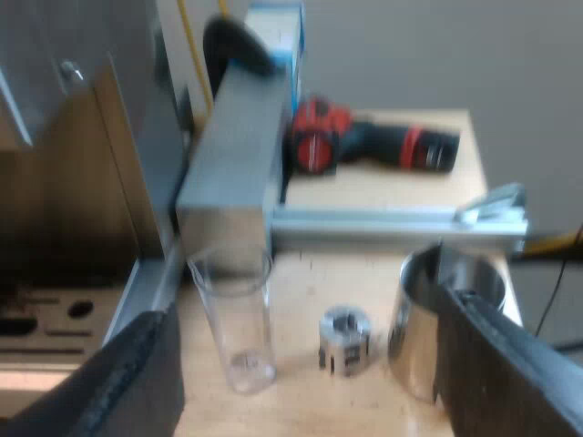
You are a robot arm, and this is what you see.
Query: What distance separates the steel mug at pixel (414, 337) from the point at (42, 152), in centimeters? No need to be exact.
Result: About 30 centimeters, straight-line.
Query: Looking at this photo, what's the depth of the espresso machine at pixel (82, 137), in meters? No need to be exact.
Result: Approximately 0.40 meters.
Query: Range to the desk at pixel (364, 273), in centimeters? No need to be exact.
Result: Its depth is about 53 centimeters.
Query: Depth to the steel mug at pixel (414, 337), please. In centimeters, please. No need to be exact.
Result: 39 centimeters.
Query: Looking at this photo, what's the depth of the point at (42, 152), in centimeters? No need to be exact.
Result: It's about 41 centimeters away.
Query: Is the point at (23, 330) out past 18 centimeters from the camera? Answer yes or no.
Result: Yes
